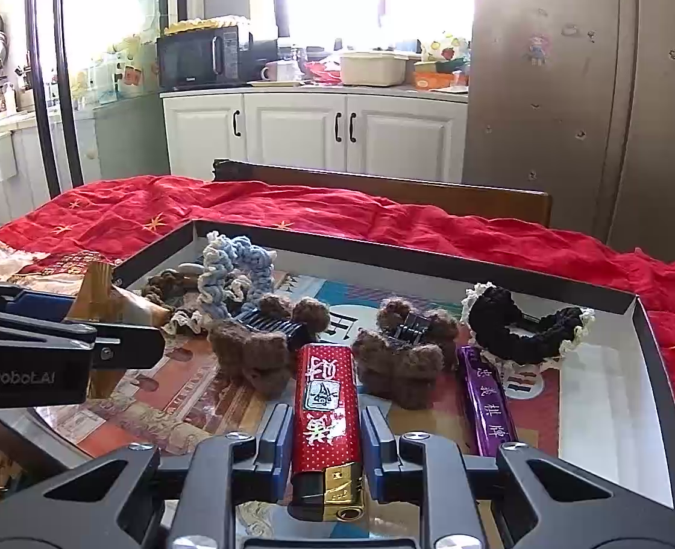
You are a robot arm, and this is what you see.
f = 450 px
**Quick sanity check: the spot at pixel [4, 22] more than 200 inches out from the camera?**
No.

**Could you check which is nearer to the camera, the spot at pixel [105, 268] or the spot at pixel [84, 5]?**
spot at pixel [105, 268]

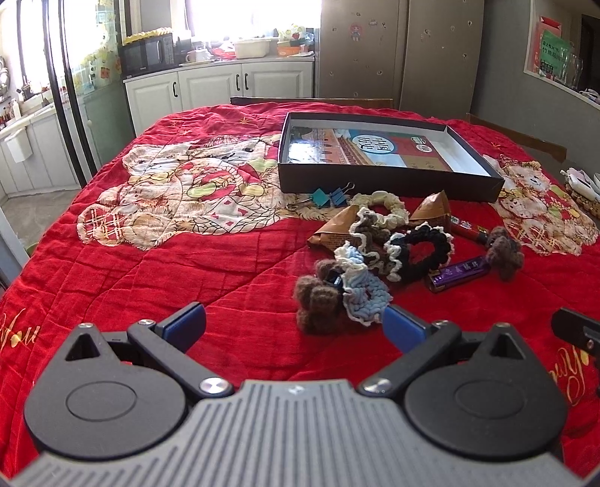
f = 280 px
**Quick sanity check: the spot at pixel [211, 122] more than 8.7 inches out from the camera?**
Yes.

**Could you check which is nearer to the camera, the spot at pixel [185, 196] or the spot at pixel [215, 59]?**
spot at pixel [185, 196]

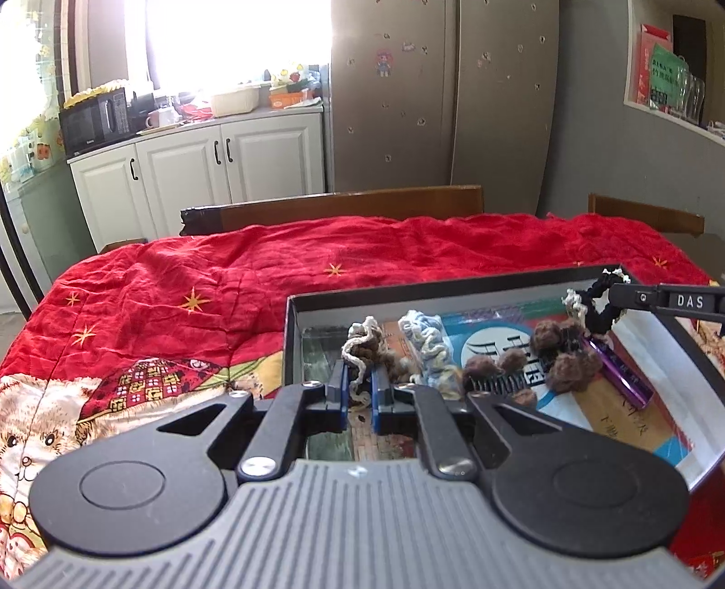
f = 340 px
**Quick sanity check: the spot at pixel [444, 271] more than 6 inches out from the camera?**
Yes.

**Could you check which is nearer to the camera, the spot at pixel [508, 52] or the spot at pixel [128, 89]?**
spot at pixel [508, 52]

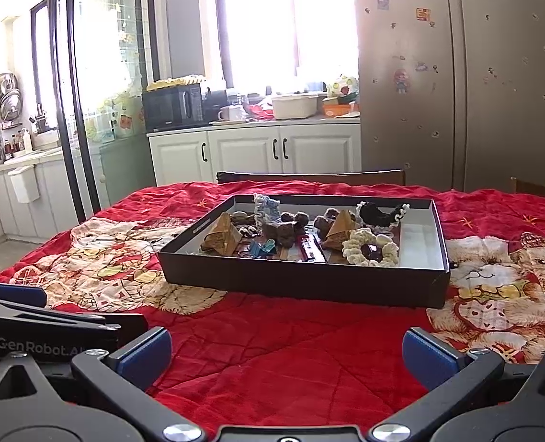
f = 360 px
**Quick sanity check: the spot at pixel [59, 83] more than 40 inches out from the camera?**
Yes.

**Could you check which is nearer to the camera, the spot at pixel [291, 321] or the spot at pixel [468, 56]?**
spot at pixel [291, 321]

